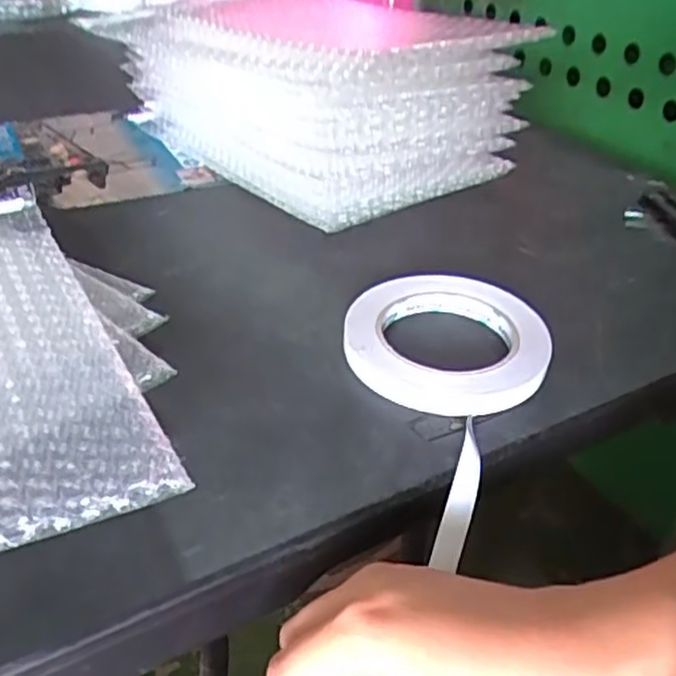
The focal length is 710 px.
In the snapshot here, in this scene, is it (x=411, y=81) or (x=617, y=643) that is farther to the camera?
(x=411, y=81)

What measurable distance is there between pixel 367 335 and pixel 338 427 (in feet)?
0.206

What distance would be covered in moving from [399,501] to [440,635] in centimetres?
8.9

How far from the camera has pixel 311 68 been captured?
462 mm

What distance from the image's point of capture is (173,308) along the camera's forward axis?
43.6cm

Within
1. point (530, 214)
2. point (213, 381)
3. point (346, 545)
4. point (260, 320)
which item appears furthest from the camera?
point (530, 214)

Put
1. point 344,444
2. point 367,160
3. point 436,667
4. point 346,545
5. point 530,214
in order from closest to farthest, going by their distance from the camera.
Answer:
point 436,667, point 346,545, point 344,444, point 367,160, point 530,214

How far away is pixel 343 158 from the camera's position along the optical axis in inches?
18.32

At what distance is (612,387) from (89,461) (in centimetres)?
27.4

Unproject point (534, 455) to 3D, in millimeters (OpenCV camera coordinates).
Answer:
(100, 60, 361)

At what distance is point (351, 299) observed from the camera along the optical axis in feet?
1.424

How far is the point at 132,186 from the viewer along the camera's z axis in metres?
0.582

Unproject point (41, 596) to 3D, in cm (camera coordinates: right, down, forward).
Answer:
(-11.3, 9.9, 27.1)

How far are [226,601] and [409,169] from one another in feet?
1.177

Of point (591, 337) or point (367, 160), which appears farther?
point (367, 160)

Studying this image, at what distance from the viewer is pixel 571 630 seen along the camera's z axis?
0.801ft

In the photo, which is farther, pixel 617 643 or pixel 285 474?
pixel 285 474

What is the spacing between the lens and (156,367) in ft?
1.147

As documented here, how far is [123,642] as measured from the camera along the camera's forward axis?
27.1 centimetres

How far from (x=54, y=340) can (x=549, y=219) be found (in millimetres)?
384

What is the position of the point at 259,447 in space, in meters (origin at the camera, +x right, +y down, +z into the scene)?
(-0.038, 0.053, 0.343)

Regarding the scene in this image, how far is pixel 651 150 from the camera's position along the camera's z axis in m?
0.817

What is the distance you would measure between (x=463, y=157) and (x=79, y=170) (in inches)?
12.51
